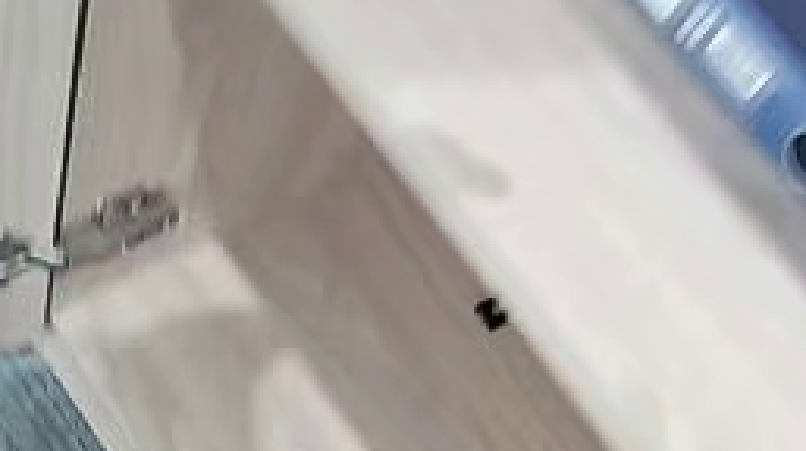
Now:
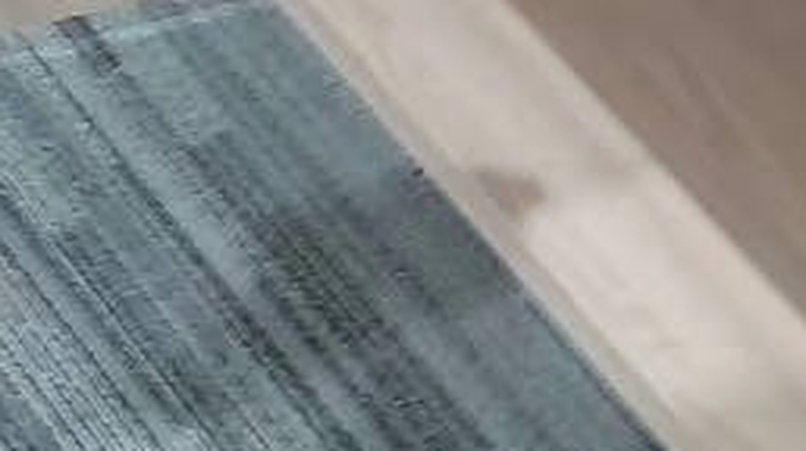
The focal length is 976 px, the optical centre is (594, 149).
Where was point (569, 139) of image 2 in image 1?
out of view
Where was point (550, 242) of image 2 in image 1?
out of view
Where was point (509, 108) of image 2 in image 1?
out of view
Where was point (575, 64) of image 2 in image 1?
out of view
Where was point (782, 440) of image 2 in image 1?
out of view
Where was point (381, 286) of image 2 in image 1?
out of view
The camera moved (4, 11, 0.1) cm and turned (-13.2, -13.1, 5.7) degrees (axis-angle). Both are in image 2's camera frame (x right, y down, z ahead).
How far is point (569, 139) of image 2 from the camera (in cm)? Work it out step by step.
Match in image 1: out of view, so can't triangulate
Depth ≈ 61.5 cm
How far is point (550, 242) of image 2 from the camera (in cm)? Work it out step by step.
Match in image 1: out of view, so can't triangulate
Depth ≈ 58.9 cm
